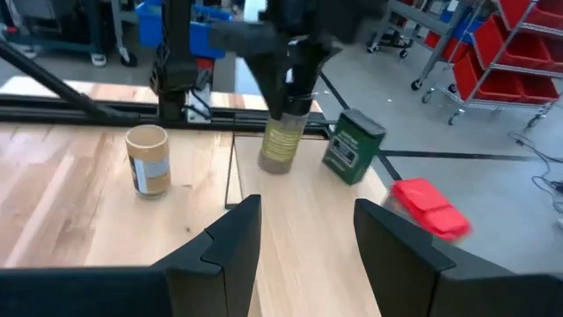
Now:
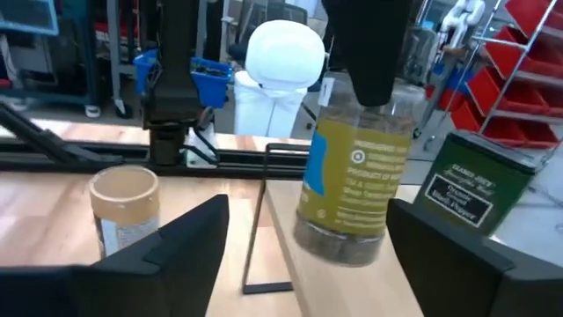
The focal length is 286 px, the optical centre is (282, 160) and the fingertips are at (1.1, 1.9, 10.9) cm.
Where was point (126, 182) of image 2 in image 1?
[147, 136]
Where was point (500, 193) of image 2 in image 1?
[361, 148]
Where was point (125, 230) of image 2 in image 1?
[149, 165]
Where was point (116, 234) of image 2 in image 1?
[144, 168]
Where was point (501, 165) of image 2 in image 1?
[363, 134]
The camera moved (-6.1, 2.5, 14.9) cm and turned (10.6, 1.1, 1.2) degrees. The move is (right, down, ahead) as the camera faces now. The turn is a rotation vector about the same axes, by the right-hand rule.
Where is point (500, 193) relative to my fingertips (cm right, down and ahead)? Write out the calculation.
In image 1: (361, 148)
Lens distortion: small
With the camera's turn undone = (361, 148) rotated by (-10.6, -1.1, -1.2) degrees = (356, 200)
Parallax in x = 356 - 500 = -144 px
Pixels from centre = 356 - 282 = 74 px
Depth = (focal length * move right - pixels from centre * move ahead) / parallax = (286 * (-6.1) - 74 * 14.9) / (-144) = (-1744.6 - 1102.6) / (-144) = -2847.2 / (-144) = 19.8 cm
Right of the camera: about 15.3 cm
Down from the camera: about 2.3 cm
Offset = (right, down, depth) - fingertips = (15.3, 2.3, 19.8) - (1.1, 1.9, 10.9) = (14.2, 0.4, 8.9) cm
Between the fingers? no
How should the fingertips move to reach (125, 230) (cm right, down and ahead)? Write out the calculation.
In image 1: (149, 165)
Lens distortion: small
With the camera's turn undone = (149, 165) rotated by (-10.6, -1.1, -1.2) degrees = (140, 222)
Parallax in x = 140 - 125 = 15 px
Pixels from centre = 140 - 282 = -142 px
Depth = (focal length * move right - pixels from centre * move ahead) / parallax = (286 * (-6.1) - (-142) * 14.9) / 15 = (-1744.6 - (-2115.8)) / 15 = 371.2 / 15 = 24.7 cm
Right of the camera: about -13.7 cm
Down from the camera: about 6.2 cm
Offset = (right, down, depth) - fingertips = (-13.7, 6.2, 24.7) - (1.1, 1.9, 10.9) = (-14.8, 4.3, 13.8) cm
Between the fingers? no
